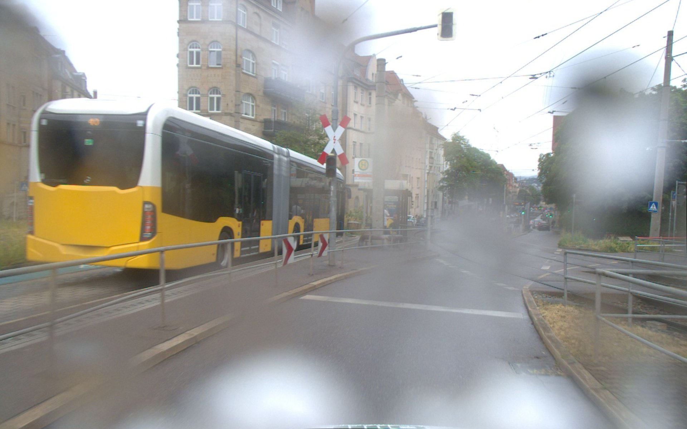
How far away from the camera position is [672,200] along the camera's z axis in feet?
143

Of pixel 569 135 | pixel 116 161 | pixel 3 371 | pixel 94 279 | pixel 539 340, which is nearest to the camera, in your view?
pixel 3 371

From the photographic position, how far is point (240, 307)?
8489 millimetres

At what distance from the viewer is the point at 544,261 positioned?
21.8 meters

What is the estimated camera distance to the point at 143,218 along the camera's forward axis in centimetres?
1008

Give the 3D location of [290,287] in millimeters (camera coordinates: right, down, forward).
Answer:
(-1122, 1402, 11046)

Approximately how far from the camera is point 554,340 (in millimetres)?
7105

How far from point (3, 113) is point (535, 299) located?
52.0 metres

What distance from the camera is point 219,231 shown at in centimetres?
1282

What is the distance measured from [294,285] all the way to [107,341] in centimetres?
540

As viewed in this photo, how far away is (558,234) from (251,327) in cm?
3164

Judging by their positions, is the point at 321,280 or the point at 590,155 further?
the point at 590,155

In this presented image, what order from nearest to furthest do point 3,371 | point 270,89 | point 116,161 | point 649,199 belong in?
point 3,371 < point 116,161 < point 649,199 < point 270,89

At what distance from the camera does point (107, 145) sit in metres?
10.1

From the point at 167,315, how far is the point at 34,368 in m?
2.34

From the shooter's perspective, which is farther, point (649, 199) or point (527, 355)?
point (649, 199)

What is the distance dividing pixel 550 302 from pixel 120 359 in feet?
25.0

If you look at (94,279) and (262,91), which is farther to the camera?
(262,91)

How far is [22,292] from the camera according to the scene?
10354 millimetres

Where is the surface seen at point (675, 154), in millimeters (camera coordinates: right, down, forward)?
(26035, -4263, 46030)

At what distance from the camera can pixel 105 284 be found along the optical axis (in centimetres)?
1124

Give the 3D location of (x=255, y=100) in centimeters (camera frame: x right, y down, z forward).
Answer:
(-781, -878, 4813)

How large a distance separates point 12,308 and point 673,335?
9.86 m
